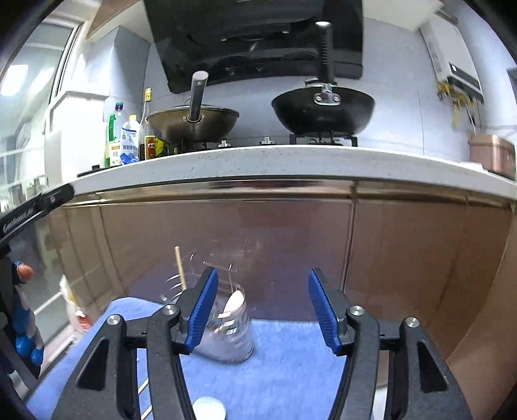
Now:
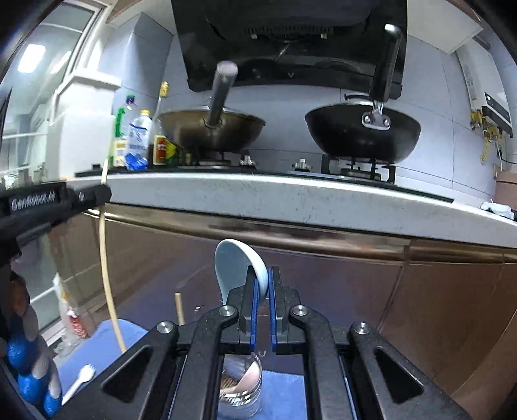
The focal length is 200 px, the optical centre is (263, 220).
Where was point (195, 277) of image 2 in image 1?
[189, 235]
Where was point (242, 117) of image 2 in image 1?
[218, 111]
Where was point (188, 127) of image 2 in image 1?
[174, 124]
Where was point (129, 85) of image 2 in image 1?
[116, 94]
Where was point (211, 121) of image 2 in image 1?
[192, 118]
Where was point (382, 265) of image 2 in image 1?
[333, 205]
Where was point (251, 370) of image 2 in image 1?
[235, 296]
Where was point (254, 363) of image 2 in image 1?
[237, 292]
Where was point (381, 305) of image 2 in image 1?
[343, 242]
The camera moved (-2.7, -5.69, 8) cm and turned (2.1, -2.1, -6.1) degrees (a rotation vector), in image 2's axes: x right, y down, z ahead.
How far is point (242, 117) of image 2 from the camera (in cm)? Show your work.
Same point in image 1: (218, 111)
Lens distortion: too large to triangulate
Depth ≈ 43.8 cm
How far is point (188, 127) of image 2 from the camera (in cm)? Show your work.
Same point in image 1: (174, 124)
Lens distortion: too large to triangulate
Depth ≈ 43.9 cm
